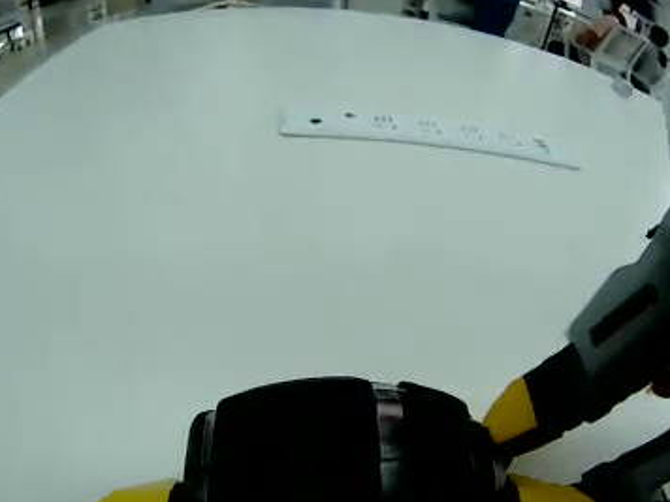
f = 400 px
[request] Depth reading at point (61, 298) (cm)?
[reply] 18.8 centimeters.
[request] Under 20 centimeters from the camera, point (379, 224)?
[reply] No.
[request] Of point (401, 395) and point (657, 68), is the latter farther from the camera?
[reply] Yes.
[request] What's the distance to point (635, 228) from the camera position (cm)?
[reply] 29.5 centimeters.
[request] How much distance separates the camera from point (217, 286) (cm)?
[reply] 20.4 centimeters.
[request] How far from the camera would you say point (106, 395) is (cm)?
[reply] 15.4 centimeters.
